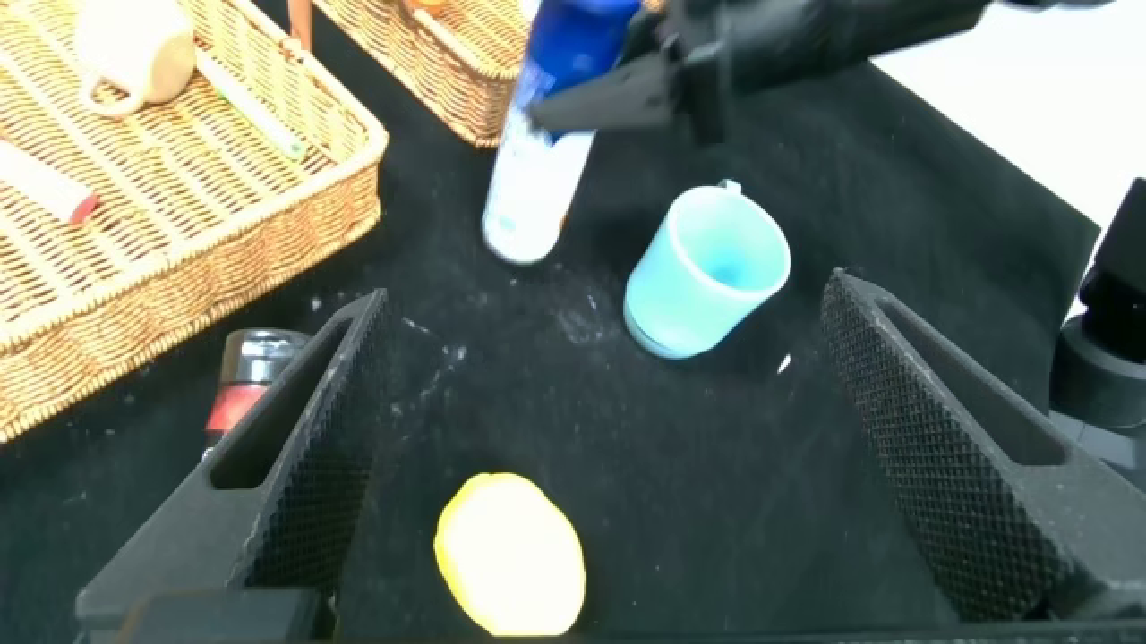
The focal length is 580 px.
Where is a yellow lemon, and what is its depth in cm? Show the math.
Position in the image: (507, 546)
Edge pixels: (436, 555), (581, 555)
Apparent size = 581 − 436 = 145 px
True size ≈ 6.5 cm
Distance = focal length × true size / apparent size = 580 × 6.5 / 145 = 26.0 cm
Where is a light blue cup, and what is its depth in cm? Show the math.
Position in the image: (677, 276)
Edge pixels: (629, 330), (765, 211)
Apparent size = √((765 − 629)² + (330 − 211)²) = 181 px
True size ≈ 11.3 cm
Distance = focal length × true size / apparent size = 580 × 11.3 / 181 = 36.2 cm
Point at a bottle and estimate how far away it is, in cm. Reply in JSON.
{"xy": [579, 25], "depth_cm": 25.6}
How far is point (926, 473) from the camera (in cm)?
9.4
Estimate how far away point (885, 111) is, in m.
0.646
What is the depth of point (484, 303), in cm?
37.7
